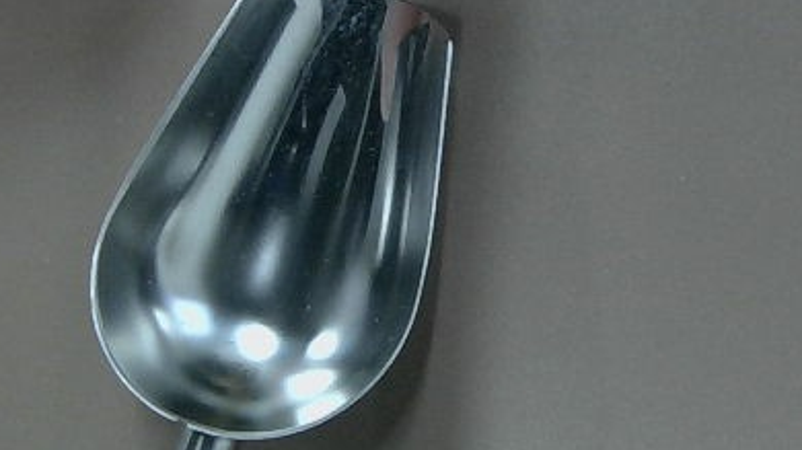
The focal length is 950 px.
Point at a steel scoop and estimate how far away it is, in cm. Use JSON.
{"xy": [262, 247], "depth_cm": 29.6}
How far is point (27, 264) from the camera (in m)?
0.323
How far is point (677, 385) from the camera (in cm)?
31.0
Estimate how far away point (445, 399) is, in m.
0.314
